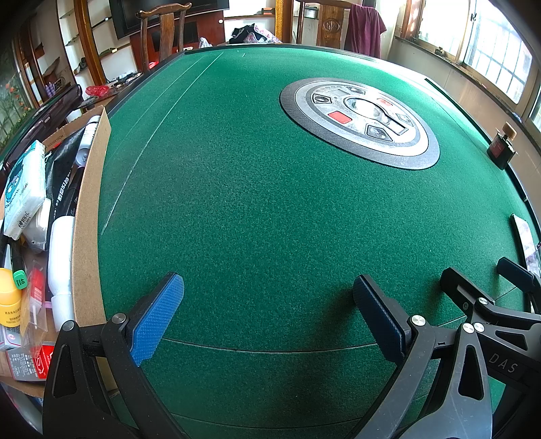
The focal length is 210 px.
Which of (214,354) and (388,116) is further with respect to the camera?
(388,116)

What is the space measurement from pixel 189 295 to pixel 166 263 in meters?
0.027

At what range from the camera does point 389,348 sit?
63 mm

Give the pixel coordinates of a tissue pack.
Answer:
(23, 192)

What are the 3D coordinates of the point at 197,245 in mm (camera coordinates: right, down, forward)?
(-46, 16, 130)

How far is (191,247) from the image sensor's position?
0.423 feet

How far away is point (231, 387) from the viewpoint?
85mm

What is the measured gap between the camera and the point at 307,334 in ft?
0.332

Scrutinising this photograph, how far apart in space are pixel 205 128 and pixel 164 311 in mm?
182

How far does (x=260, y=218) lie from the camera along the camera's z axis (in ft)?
0.462

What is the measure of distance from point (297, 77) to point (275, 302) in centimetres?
33.9

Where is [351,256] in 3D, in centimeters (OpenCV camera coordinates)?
(5.4, 2.3, 12.6)

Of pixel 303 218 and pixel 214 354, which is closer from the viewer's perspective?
pixel 214 354

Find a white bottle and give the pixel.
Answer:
[60,266]

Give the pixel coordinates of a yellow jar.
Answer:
(8, 304)

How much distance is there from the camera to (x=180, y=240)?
132 mm

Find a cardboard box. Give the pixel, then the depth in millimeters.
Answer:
[90,216], 125 millimeters

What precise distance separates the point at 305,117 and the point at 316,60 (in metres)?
0.298

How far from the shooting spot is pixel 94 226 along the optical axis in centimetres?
12.9

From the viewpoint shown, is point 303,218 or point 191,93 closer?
point 303,218

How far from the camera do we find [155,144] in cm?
18.9
